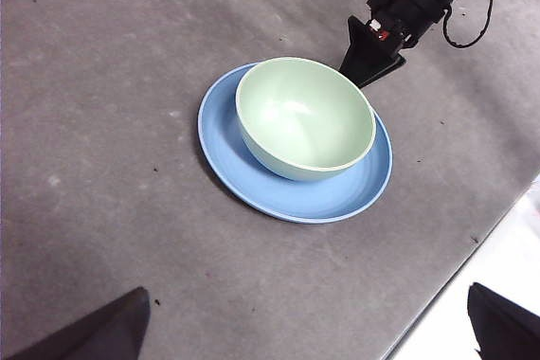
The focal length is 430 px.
in the photo, which way should the gripper shift sideways to get out of the way of the blue plate at column 335, row 198? Answer in JSON. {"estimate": "left"}
Starting from the blue plate at column 335, row 198, which way in the image do you go to reach the green bowl at column 306, row 119: up or down? Answer in JSON. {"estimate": "up"}
Determine whether a 0.2 metres forward translation of the gripper moves the fingertips beyond the point level with the blue plate at column 335, row 198. Answer in JSON. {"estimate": false}
